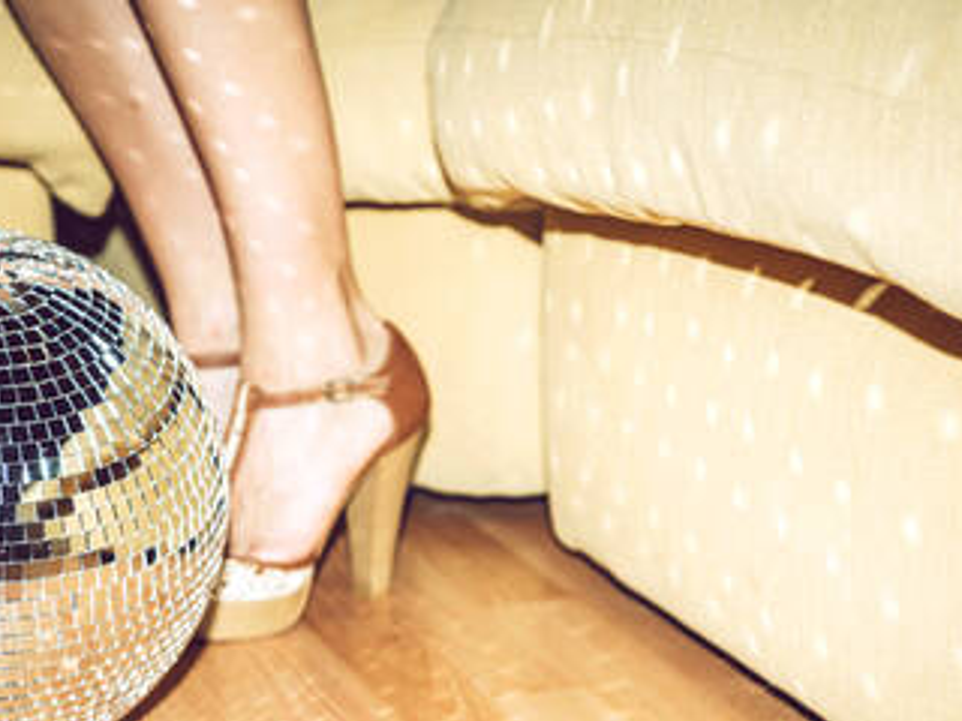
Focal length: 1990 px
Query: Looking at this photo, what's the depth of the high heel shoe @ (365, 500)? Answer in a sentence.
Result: From the lens, the high heel shoe @ (365, 500) is about 1.259 m away.
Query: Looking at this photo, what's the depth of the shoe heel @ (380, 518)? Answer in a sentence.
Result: From the lens, the shoe heel @ (380, 518) is about 1.267 m away.
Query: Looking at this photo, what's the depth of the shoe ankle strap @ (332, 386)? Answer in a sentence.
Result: From the lens, the shoe ankle strap @ (332, 386) is about 1.206 m away.
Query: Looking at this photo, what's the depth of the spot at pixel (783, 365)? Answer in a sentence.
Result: From the lens, the spot at pixel (783, 365) is about 1.044 m away.
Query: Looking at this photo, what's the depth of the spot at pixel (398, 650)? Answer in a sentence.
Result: From the lens, the spot at pixel (398, 650) is about 1.216 m away.
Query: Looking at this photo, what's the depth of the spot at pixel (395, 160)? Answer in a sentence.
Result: From the lens, the spot at pixel (395, 160) is about 1.261 m away.
